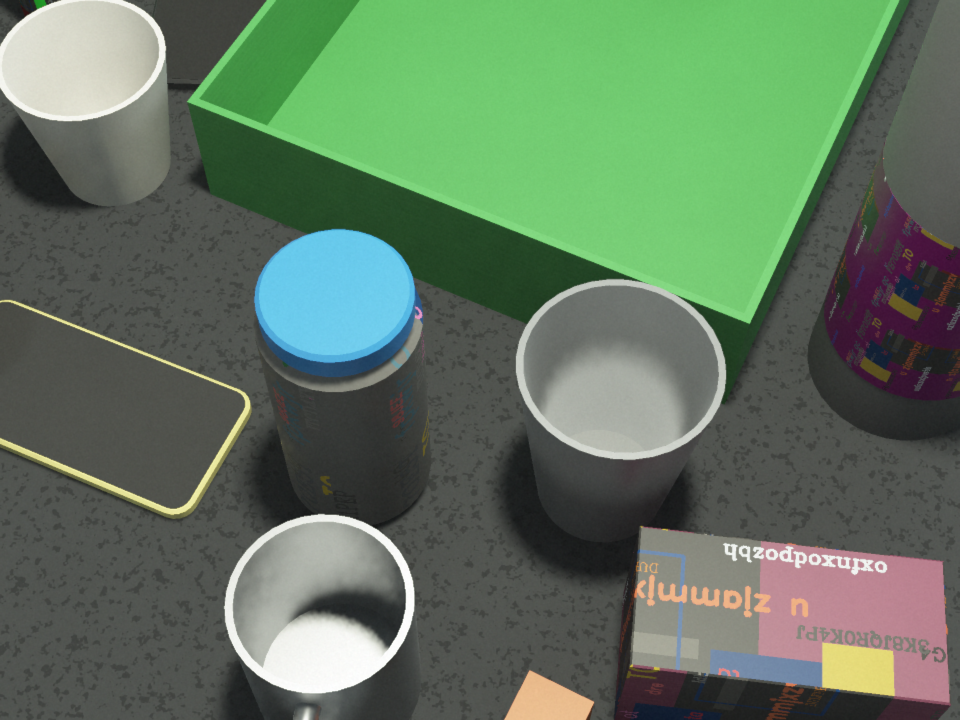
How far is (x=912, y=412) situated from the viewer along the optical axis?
2.199ft

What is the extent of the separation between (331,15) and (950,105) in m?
0.408

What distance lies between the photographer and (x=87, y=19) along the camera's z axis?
73.9 cm

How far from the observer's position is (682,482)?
0.681 metres

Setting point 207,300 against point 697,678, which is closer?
point 697,678

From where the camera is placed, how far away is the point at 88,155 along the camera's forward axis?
718 mm

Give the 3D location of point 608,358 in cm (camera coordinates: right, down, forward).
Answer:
(5.9, -0.1, 64.7)

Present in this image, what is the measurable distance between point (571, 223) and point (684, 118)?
3.92 inches

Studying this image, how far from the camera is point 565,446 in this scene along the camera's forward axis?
1.871 ft

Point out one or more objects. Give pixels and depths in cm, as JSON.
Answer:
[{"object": "cup", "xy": [615, 399], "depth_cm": 67.1}]

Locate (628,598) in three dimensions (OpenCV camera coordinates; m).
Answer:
(0.064, 0.103, 0.609)

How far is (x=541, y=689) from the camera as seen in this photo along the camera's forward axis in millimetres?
597

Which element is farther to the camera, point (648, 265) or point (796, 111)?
point (796, 111)

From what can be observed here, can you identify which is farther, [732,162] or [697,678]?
[732,162]

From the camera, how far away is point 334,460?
60.5 centimetres

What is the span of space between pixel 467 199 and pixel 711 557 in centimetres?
27.1

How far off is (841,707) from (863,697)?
16mm

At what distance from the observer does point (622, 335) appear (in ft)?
2.078
